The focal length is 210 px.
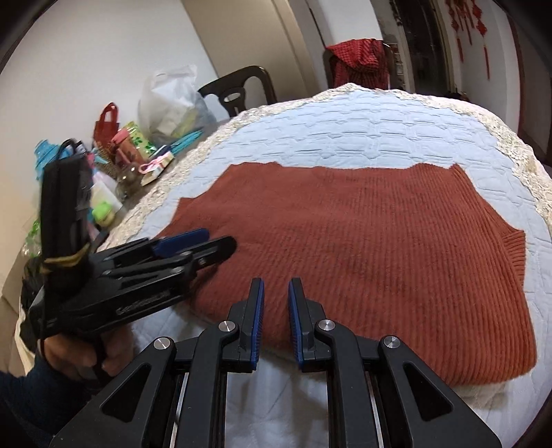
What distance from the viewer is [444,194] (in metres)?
0.143

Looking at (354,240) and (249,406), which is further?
(354,240)

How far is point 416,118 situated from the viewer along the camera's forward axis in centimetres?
27.0

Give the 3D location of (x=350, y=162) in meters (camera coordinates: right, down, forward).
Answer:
(0.093, -0.085, 0.238)

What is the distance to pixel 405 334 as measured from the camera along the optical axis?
0.088m

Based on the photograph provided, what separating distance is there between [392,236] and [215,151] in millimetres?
395

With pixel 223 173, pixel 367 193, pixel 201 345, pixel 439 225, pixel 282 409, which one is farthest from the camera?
pixel 223 173

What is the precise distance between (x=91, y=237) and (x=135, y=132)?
1.879 ft

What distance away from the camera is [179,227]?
0.227 m

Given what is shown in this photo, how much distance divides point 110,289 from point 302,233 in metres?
0.137

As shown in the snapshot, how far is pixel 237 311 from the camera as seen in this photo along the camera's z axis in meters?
0.090

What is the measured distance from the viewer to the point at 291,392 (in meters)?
0.100

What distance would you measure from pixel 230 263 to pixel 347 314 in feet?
0.312

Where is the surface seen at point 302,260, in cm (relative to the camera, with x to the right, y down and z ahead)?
(1.9, 1.9, 14.4)

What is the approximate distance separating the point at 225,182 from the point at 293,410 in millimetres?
255

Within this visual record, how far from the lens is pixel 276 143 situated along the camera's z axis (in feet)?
1.141

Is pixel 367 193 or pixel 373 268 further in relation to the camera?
pixel 367 193

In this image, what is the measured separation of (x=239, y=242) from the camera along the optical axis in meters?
0.176

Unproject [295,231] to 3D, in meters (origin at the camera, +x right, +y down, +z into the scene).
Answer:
(0.017, -0.001, 0.166)

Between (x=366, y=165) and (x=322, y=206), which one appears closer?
(x=322, y=206)

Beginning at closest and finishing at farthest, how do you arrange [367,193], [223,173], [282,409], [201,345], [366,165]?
[201,345], [282,409], [367,193], [366,165], [223,173]

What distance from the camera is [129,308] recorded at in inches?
3.45

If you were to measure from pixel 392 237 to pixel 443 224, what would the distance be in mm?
47
